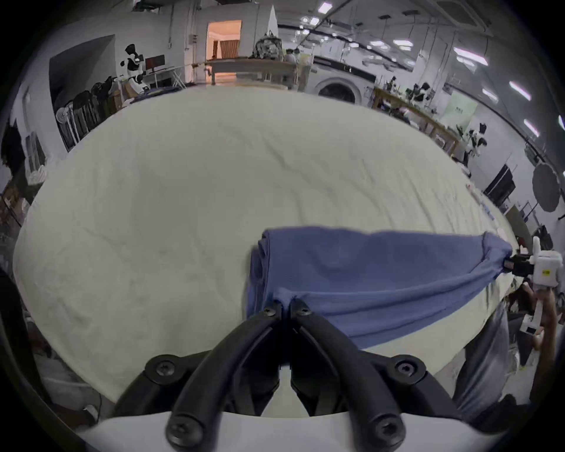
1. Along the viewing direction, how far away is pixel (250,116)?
36.4 centimeters
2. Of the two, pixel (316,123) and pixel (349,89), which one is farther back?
pixel (349,89)
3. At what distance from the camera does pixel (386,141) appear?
43.6 centimeters
